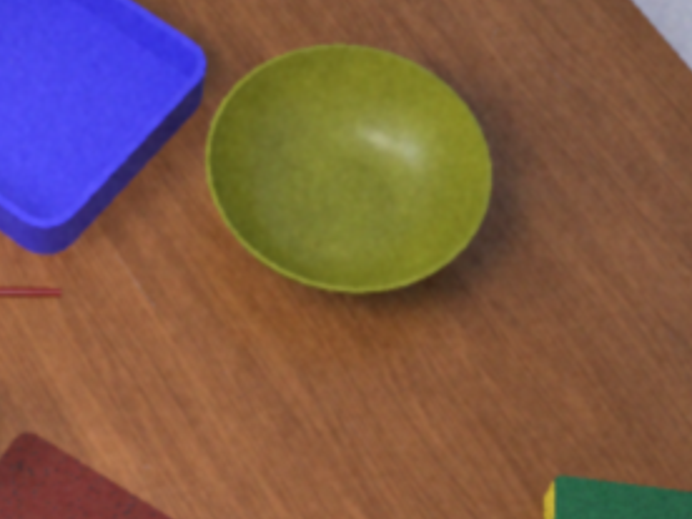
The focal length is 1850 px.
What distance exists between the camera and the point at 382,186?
4.314 ft

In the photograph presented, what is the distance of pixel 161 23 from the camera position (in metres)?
1.314

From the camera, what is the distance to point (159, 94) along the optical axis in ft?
4.363

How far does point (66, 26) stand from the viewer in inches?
53.05

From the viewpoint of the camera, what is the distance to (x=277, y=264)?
1.250 m

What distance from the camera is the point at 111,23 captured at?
135.0cm

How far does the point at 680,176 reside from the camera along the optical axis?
1.354 m
